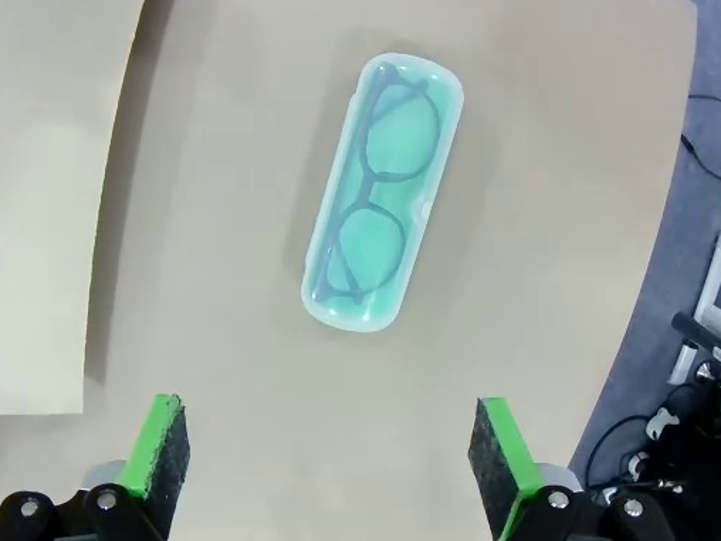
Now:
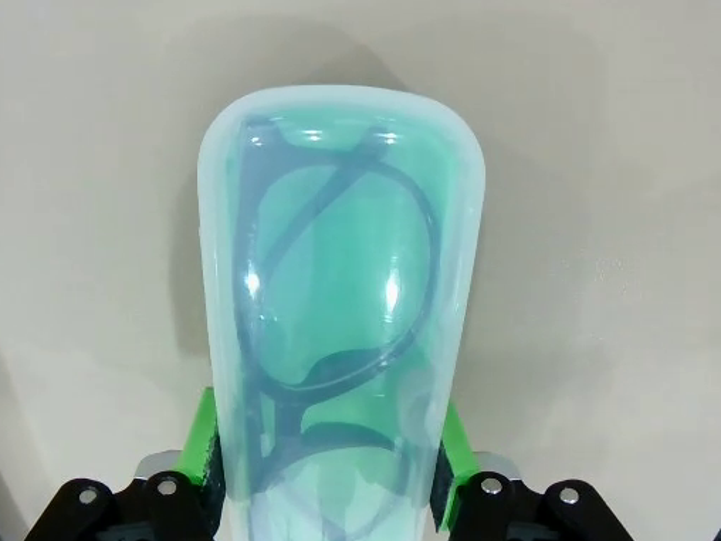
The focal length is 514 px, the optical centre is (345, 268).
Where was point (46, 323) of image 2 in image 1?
[227, 126]
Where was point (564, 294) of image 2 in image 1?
[493, 173]
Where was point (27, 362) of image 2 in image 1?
[198, 149]
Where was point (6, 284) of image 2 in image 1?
[212, 99]
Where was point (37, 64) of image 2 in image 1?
[285, 0]
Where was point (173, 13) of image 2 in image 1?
[358, 4]
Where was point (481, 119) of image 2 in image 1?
[469, 82]
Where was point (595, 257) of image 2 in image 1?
[510, 158]
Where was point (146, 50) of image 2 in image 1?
[341, 14]
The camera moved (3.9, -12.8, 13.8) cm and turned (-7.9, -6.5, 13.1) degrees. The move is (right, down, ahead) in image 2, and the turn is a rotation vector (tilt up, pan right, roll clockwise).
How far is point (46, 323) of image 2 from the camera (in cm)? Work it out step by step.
Match in image 1: (227, 126)
Lens distortion: too large to triangulate
Depth ≈ 15.0 cm
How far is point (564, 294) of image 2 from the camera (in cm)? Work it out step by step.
Match in image 1: (493, 173)
Lens distortion: too large to triangulate
Depth ≈ 14.0 cm
